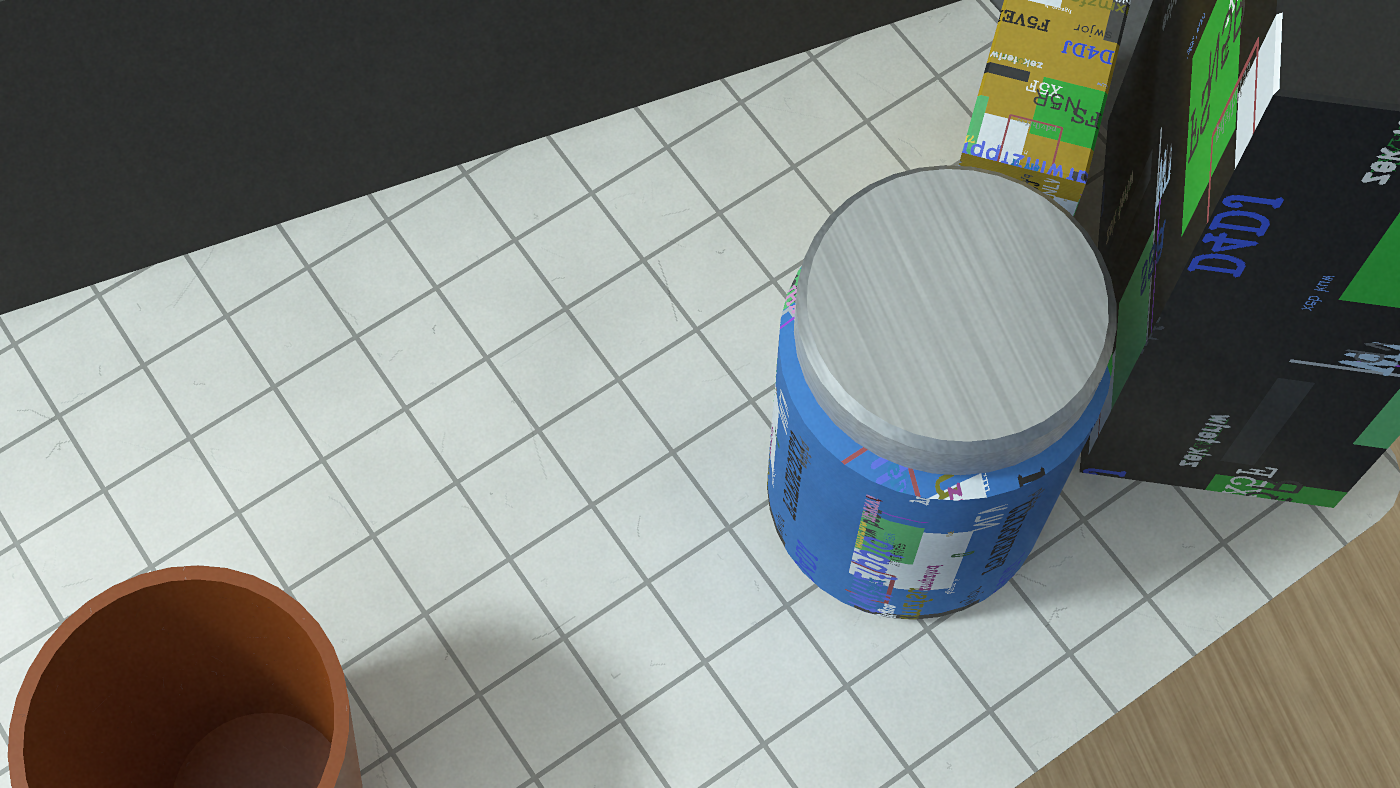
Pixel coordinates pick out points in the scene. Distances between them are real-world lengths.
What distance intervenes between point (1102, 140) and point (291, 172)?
215 mm

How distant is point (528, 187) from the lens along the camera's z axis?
51.3 centimetres

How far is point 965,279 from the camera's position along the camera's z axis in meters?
0.379

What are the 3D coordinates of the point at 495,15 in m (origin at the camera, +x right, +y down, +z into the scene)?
(-0.049, -0.091, 0.462)

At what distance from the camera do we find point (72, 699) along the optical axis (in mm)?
397

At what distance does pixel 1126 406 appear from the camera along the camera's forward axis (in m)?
0.440

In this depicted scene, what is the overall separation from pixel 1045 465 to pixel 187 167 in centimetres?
22.4

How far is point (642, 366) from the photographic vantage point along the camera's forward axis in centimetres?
49.3

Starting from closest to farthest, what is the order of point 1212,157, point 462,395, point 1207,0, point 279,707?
point 1212,157, point 1207,0, point 279,707, point 462,395

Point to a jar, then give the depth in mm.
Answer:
[935, 387], 370 mm

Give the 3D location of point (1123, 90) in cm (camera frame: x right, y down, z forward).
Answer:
(10.9, -7.8, 49.8)

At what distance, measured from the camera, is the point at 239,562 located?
18.63 inches

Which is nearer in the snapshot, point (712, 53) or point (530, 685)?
point (530, 685)

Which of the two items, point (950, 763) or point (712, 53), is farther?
point (712, 53)

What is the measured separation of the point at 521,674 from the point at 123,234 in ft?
0.496

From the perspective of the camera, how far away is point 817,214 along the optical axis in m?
0.510

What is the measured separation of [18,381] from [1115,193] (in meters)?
0.283

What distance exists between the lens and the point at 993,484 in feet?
1.253
